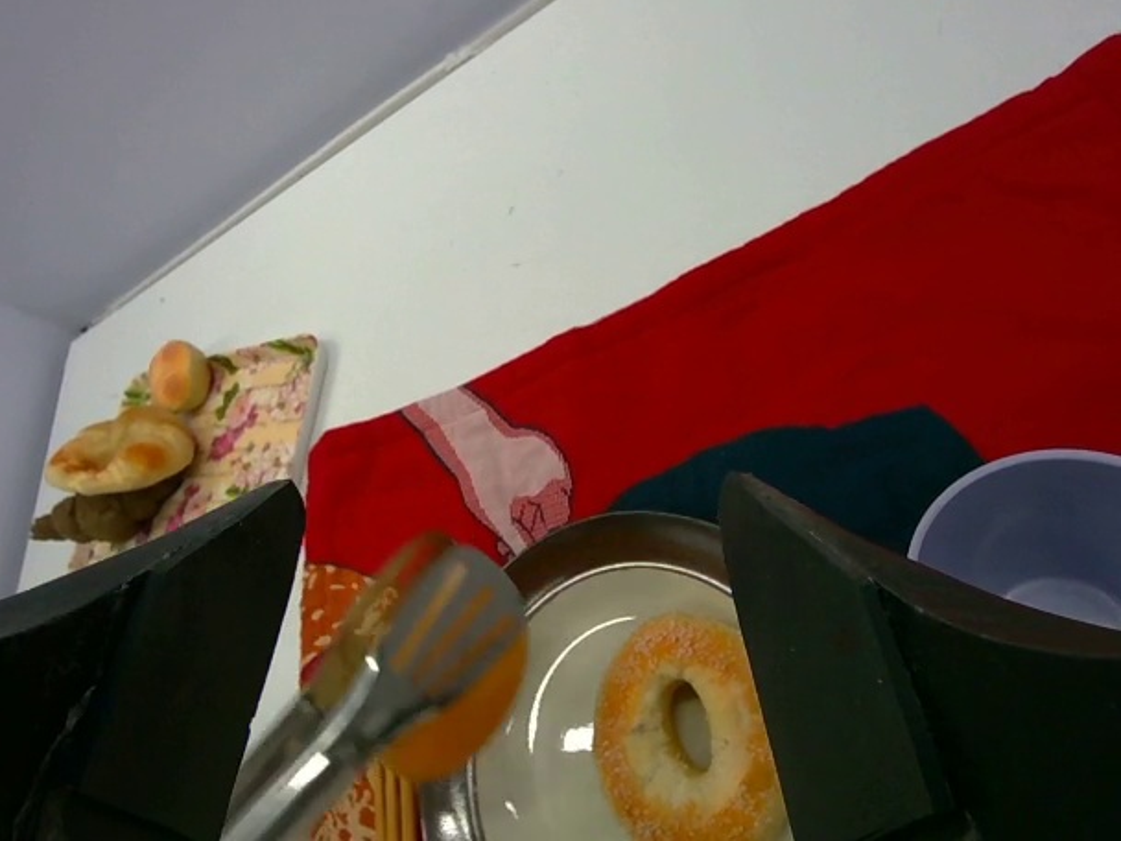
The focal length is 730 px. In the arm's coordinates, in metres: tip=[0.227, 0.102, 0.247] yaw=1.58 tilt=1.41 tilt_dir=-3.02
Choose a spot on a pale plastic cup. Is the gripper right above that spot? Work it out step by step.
Pale plastic cup: at (1024, 528)
Where the gripper would land: (810, 646)
Gap right in the picture ~ 0.086 m
Gap up in the picture ~ 0.022 m
Picture right, in the arm's axes = (cos(yaw), sin(yaw)) = (cos(1.58), sin(1.58)) = (-0.009, 1.000)
Picture up, in the arm's axes = (-sin(yaw), cos(yaw)) = (-1.000, -0.009)
Move = gap right * picture right + gap up * picture up = 0.086 * (-0.009, 1.000) + 0.022 * (-1.000, -0.009) = (-0.023, 0.086) m
Goal = tip + move = (0.227, 0.102) + (-0.023, 0.086) = (0.204, 0.188) m
Length of the move = sqrt((-0.023)**2 + 0.086**2) = 0.089 m
Lined up (within 0.02 m)? 0.089 >= 0.02, so no
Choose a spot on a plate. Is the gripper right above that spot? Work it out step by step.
Plate: at (611, 572)
Where the gripper would land: (810, 646)
Gap right in the picture ~ -0.087 m
Gap up in the picture ~ 0.044 m
Picture right, in the arm's axes = (cos(yaw), sin(yaw)) = (cos(1.58), sin(1.58)) = (-0.009, 1.000)
Picture up, in the arm's axes = (-sin(yaw), cos(yaw)) = (-1.000, -0.009)
Move = gap right * picture right + gap up * picture up = -0.087 * (-0.009, 1.000) + 0.044 * (-1.000, -0.009) = (-0.043, -0.087) m
Goal = tip + move = (0.227, 0.102) + (-0.043, -0.087) = (0.184, 0.015) m
Length of the move = sqrt((-0.043)**2 + (-0.087)**2) = 0.097 m
Lined up (within 0.02 m)? 0.097 >= 0.02, so no
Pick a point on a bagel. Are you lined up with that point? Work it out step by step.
Bagel: at (668, 799)
Where the gripper would land: (810, 646)
Gap right in the picture ~ -0.057 m
Gap up in the picture ~ -0.055 m
Picture right, in the arm's axes = (cos(yaw), sin(yaw)) = (cos(1.58), sin(1.58)) = (-0.009, 1.000)
Picture up, in the arm's axes = (-sin(yaw), cos(yaw)) = (-1.000, -0.009)
Move = gap right * picture right + gap up * picture up = -0.057 * (-0.009, 1.000) + (-0.055) * (-1.000, -0.009) = (0.056, -0.057) m
Goal = tip + move = (0.227, 0.102) + (0.056, -0.057) = (0.283, 0.045) m
Length of the move = sqrt(0.056**2 + (-0.057)**2) = 0.080 m
Lined up (within 0.02 m)? 0.080 >= 0.02, so no
